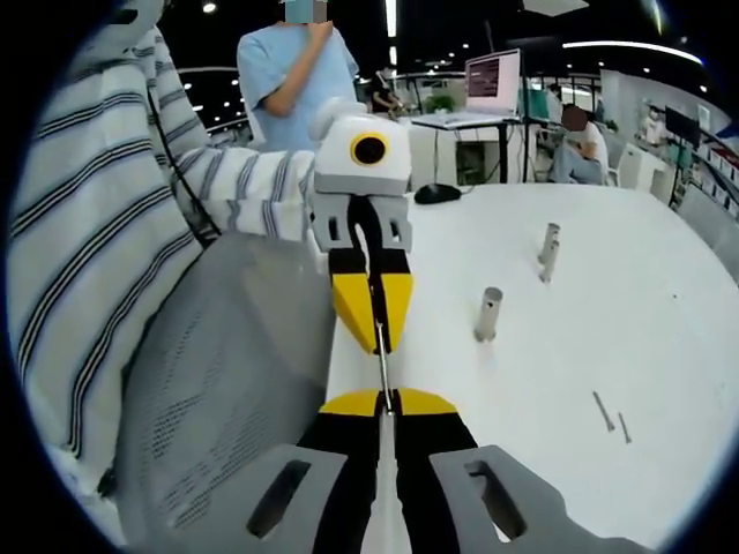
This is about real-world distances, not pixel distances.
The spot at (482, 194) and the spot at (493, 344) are 41 centimeters apart.
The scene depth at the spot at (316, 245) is 16 centimeters.
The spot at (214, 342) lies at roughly 19 centimeters from the camera.
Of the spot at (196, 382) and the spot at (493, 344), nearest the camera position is the spot at (196, 382).
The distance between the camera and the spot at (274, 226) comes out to 28 centimeters.
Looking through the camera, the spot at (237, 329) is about 22 centimeters away.
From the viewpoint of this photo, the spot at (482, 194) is 53 centimeters away.
